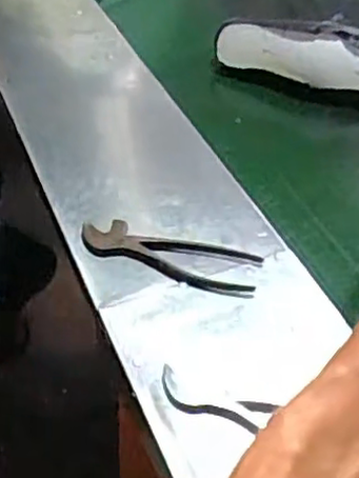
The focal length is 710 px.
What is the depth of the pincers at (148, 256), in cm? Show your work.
Edge pixels: (84, 243), (255, 288)
Real size: about 19.0 cm
Size in pixels = sqrt((255 - 84)^2 + (288 - 243)^2) = 177 px
Distance = focal length * real size / size in pixels = 710 * 19.0 / 177 = 76.2 cm
